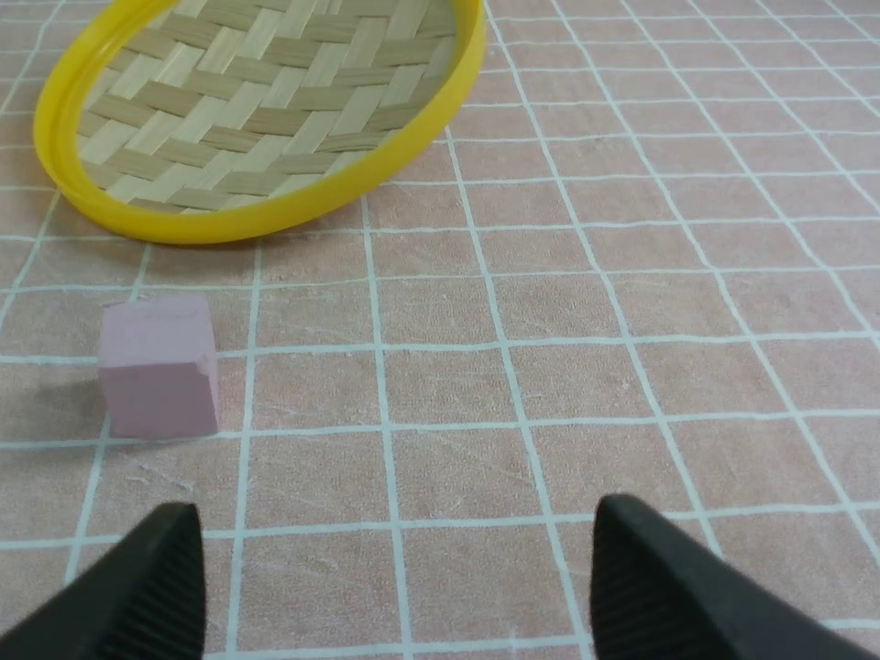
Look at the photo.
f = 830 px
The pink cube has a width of 0.04 m.
